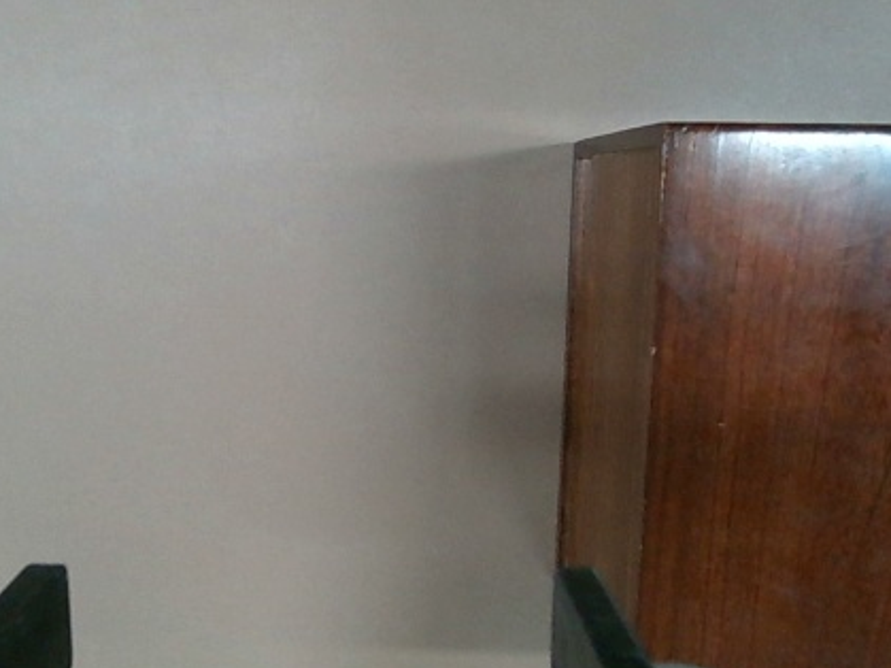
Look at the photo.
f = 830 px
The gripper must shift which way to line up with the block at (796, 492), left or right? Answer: Looks like right.
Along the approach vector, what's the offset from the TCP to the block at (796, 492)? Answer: The block at (796, 492): 25.4 centimetres.
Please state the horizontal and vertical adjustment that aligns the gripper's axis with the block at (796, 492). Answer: Move 23.4 centimetres right and 6.0 centimetres down.
